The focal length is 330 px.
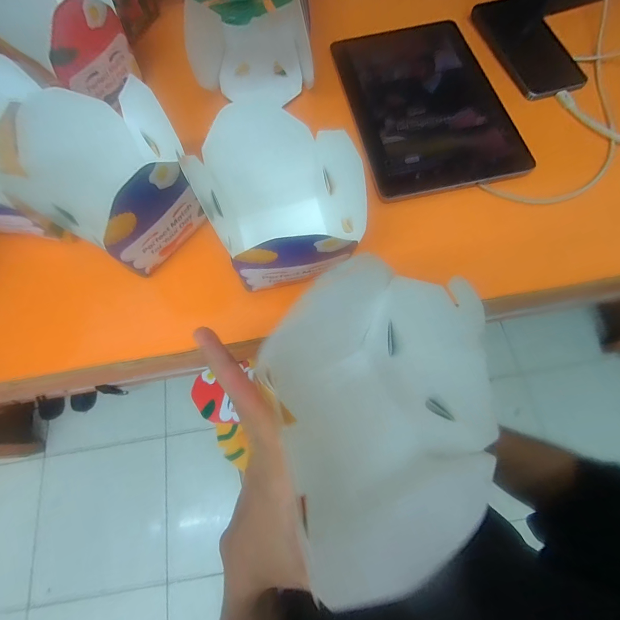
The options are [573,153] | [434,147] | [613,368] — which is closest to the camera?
[434,147]

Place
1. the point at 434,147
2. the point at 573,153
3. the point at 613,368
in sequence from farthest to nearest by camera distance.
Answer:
the point at 613,368
the point at 573,153
the point at 434,147

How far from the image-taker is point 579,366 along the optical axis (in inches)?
40.33

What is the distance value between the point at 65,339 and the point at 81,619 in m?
1.019

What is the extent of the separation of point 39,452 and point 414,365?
1321mm

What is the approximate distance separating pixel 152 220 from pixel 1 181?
11.3cm

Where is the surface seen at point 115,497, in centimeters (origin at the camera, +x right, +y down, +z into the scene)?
(-61.3, 59.0, 104.8)

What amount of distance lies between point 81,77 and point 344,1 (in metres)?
0.427

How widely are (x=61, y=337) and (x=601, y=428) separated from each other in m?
1.411

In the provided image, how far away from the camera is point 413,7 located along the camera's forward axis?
19.78 inches

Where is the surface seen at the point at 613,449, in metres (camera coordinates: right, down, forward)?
(0.936, 0.431, 1.027)

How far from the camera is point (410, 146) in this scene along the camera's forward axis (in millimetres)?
361

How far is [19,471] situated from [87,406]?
0.867 ft

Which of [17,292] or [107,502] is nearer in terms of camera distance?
[17,292]

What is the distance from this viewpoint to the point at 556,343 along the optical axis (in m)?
1.034

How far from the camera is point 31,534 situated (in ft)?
3.260

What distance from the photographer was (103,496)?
1.040m

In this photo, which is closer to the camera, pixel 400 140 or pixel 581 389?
pixel 400 140

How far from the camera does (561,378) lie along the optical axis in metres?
1.055

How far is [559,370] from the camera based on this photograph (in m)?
1.047

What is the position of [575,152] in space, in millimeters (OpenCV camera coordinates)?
(323, -192, 405)

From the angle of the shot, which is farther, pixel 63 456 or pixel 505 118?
pixel 63 456

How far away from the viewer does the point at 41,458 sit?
3.446 feet
